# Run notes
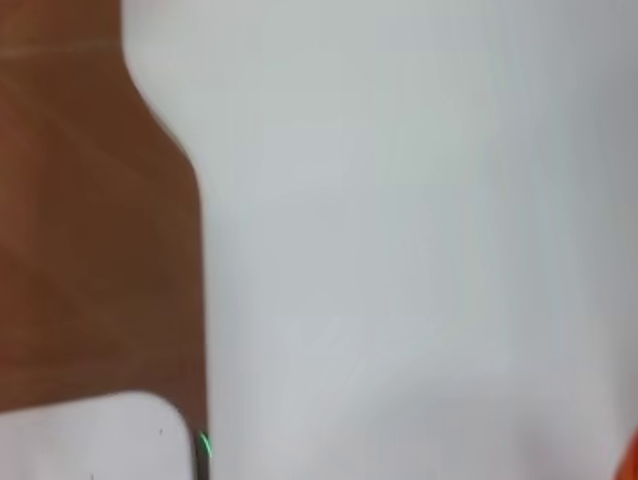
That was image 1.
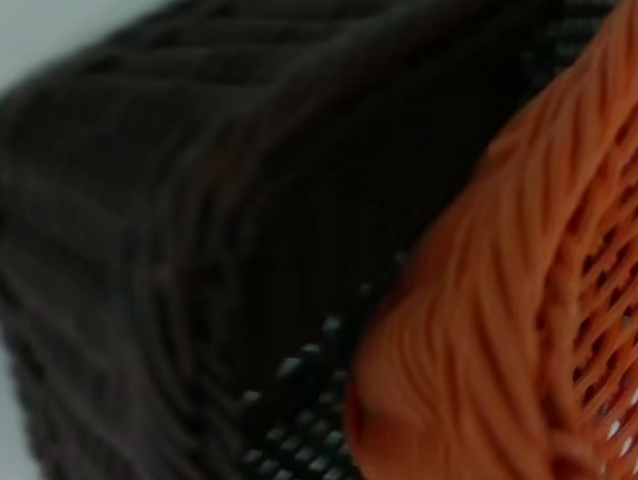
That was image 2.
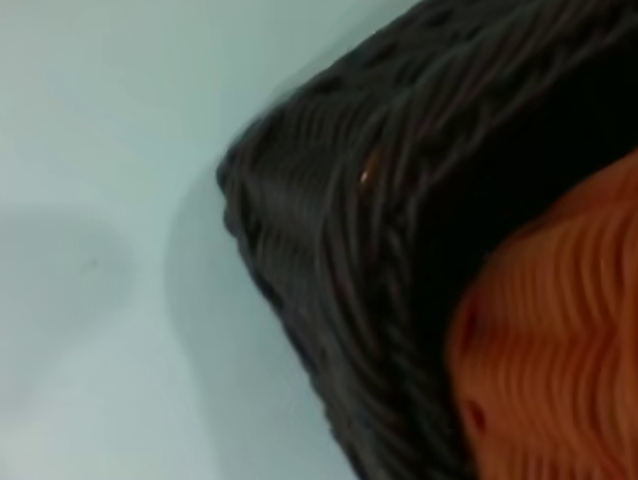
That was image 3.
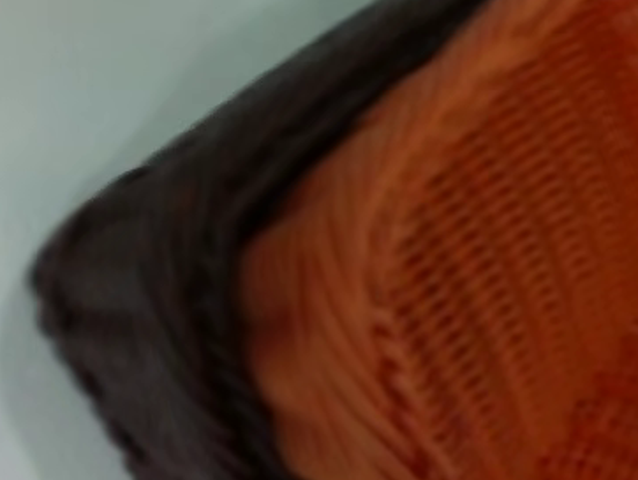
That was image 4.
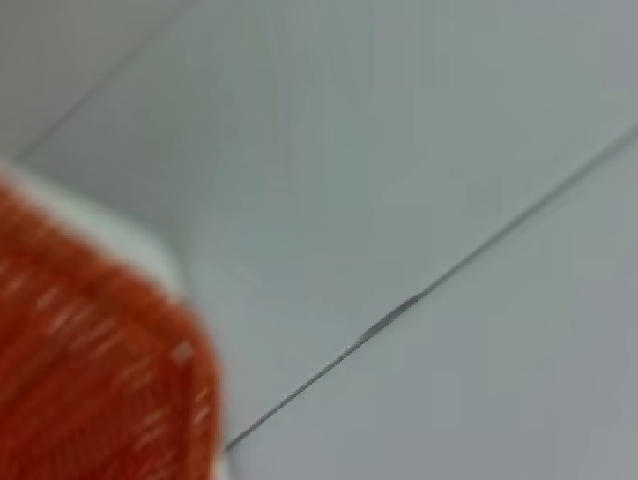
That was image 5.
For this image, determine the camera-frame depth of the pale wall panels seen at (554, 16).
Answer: The range from the camera to the pale wall panels seen at (554, 16) is 61.0 cm.
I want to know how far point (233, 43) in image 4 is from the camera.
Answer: Point (233, 43) in image 4 appears at a camera distance of 32.9 cm.
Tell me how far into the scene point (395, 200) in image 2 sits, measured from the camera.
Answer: From the look of it, point (395, 200) in image 2 is 36.8 cm from the camera.
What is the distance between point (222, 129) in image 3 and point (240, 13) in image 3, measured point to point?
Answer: The segment joining point (222, 129) in image 3 and point (240, 13) in image 3 has a length of 3.0 cm.
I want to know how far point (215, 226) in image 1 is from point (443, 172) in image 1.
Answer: In the real scene, point (215, 226) in image 1 and point (443, 172) in image 1 are separated by 7.2 cm, point to point.
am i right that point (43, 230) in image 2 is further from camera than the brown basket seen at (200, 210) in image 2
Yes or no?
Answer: Yes
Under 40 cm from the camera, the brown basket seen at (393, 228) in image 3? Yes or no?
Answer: Yes
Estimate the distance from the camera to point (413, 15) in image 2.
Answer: From where the picture was taken, point (413, 15) in image 2 is about 20.6 cm away.
